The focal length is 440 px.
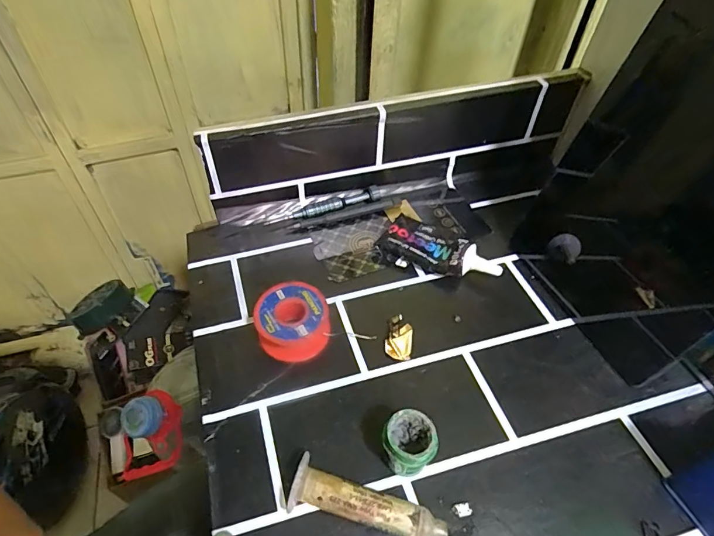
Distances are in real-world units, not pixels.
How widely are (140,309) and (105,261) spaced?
161 mm

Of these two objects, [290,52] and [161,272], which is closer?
[290,52]

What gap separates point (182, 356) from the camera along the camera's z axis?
2.528ft

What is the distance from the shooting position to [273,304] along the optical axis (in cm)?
32.1

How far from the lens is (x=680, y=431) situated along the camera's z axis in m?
0.30

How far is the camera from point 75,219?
37.79 inches

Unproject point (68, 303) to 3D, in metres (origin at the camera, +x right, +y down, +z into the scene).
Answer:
(-0.782, 0.095, 1.120)

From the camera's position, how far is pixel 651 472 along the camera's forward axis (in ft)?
0.92

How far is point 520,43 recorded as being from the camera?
825 mm

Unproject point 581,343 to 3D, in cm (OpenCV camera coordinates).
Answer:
(16.5, 5.6, 34.1)

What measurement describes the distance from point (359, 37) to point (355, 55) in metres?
0.03

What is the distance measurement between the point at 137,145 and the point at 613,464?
93.4 cm

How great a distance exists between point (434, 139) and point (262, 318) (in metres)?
0.23

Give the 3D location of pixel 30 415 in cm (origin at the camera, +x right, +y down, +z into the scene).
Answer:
(-65.1, 29.3, 81.8)

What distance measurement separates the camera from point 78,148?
830 mm

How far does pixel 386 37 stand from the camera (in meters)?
0.69

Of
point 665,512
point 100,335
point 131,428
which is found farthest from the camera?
point 100,335

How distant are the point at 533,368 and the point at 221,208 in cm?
28.7

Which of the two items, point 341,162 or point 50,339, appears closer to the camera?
point 341,162

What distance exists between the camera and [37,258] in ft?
3.29

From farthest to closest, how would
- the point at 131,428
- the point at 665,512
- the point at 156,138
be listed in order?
the point at 156,138
the point at 131,428
the point at 665,512

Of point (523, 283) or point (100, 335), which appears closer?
point (523, 283)

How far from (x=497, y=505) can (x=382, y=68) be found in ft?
2.15
